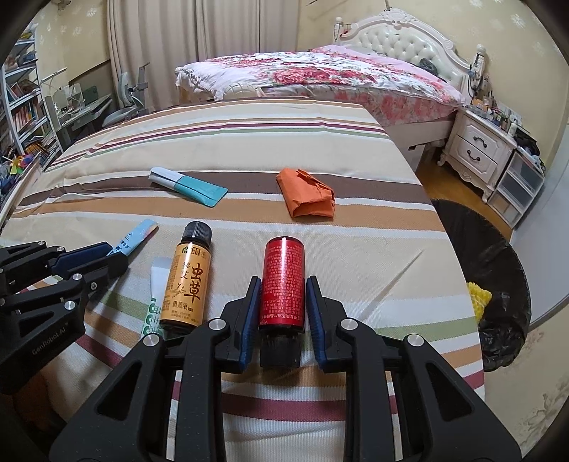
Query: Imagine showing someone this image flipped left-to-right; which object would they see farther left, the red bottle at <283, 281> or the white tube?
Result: The red bottle
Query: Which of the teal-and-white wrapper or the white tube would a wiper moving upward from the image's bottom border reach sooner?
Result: The white tube
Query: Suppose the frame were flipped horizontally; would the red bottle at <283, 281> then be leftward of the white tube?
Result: Yes
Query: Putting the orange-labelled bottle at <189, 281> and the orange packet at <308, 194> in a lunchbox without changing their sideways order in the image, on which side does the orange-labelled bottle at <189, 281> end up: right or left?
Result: Left
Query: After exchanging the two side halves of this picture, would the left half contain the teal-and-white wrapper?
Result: No
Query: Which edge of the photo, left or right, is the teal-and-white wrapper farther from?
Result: Right
